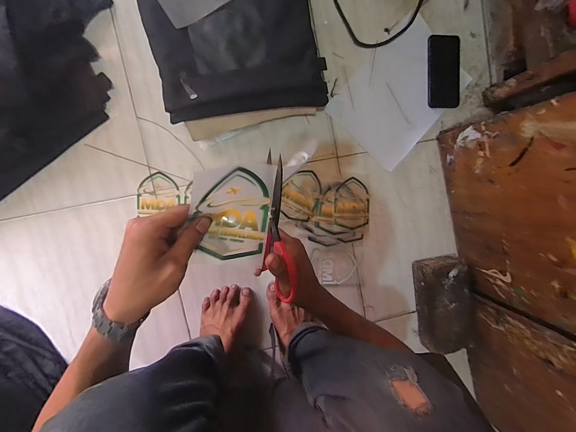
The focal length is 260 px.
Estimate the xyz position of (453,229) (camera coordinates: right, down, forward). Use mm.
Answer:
(384, 32, 606)

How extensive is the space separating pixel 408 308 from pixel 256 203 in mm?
506

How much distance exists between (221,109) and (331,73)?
25.5cm

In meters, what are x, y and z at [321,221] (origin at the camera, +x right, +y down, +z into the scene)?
(0.073, 0.011, 0.574)

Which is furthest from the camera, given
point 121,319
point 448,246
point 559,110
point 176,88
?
point 448,246

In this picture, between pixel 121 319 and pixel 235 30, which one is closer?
pixel 121 319

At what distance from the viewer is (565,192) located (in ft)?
1.219

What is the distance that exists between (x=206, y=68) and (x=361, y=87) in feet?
1.055

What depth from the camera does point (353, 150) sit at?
0.578m

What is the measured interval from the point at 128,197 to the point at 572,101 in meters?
0.735

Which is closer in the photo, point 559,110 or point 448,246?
point 559,110

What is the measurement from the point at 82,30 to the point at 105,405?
62.8 cm

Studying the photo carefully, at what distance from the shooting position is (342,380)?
249 mm

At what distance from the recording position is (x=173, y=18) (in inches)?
16.94

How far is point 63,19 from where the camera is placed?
1.536 ft

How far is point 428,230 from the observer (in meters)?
0.622

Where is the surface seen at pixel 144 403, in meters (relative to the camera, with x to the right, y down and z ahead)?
(-0.112, 0.146, 0.204)

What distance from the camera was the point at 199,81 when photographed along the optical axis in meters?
0.451

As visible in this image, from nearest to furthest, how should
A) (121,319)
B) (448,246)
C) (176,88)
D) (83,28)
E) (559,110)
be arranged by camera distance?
1. (121,319)
2. (559,110)
3. (176,88)
4. (83,28)
5. (448,246)

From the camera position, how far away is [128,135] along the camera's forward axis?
20.70 inches

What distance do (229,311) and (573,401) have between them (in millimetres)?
580

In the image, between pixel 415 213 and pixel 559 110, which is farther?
pixel 415 213

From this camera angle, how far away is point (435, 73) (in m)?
0.580
